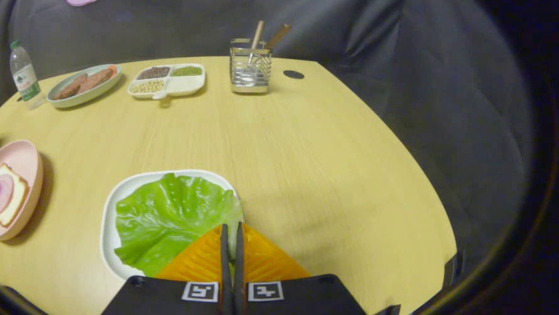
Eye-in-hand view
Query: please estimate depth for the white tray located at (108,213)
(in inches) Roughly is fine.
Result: 6 inches
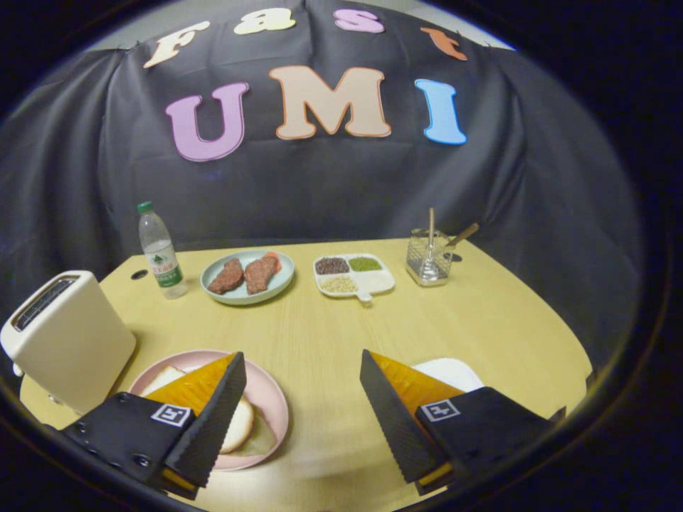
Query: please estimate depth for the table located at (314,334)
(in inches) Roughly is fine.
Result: 14 inches
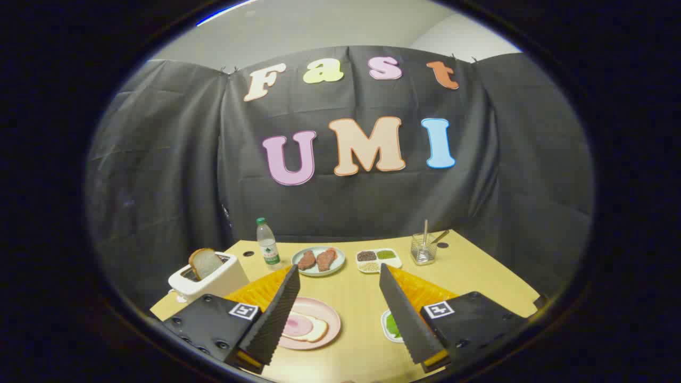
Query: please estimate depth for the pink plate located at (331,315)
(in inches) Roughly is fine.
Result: 13 inches
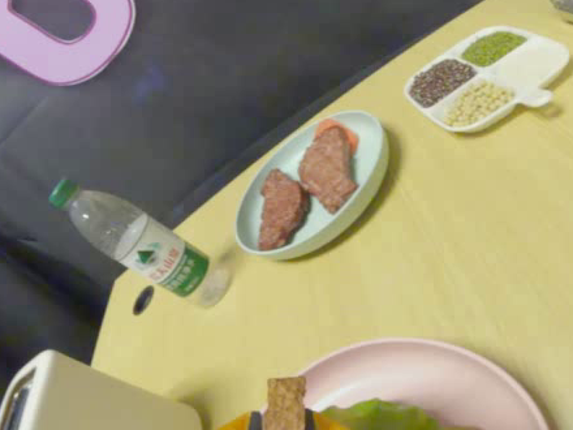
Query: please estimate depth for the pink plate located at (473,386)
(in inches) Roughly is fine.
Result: 8 inches
